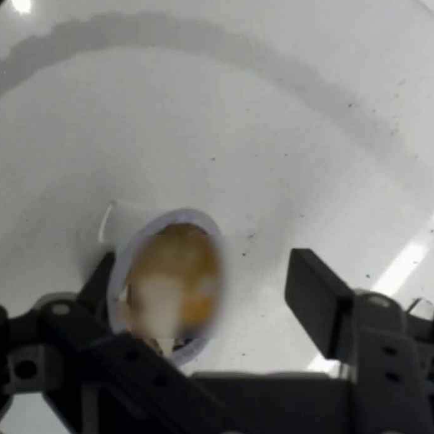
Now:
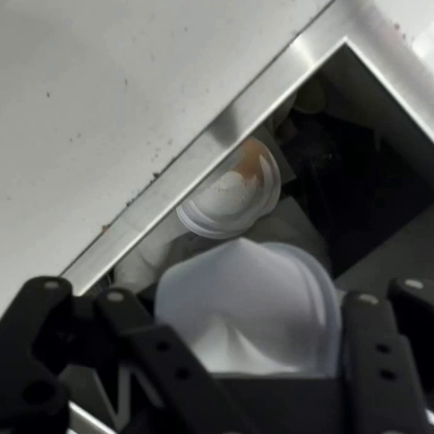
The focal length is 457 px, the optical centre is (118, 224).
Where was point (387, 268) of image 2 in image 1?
out of view
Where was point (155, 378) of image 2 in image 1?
on the gripper
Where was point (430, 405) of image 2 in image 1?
on the gripper
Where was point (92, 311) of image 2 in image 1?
on the gripper
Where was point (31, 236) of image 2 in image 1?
out of view
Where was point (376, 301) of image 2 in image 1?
on the gripper
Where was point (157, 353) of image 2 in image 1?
on the gripper
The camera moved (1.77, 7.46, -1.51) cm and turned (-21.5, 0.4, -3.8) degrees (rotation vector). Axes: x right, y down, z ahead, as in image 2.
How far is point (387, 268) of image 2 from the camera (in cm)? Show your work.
Match in image 1: out of view, so can't triangulate
Depth by eye ≈ 31.8 cm
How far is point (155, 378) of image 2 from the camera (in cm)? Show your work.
Match in image 1: it moves with the camera, so can't triangulate
Depth by eye ≈ 8.6 cm
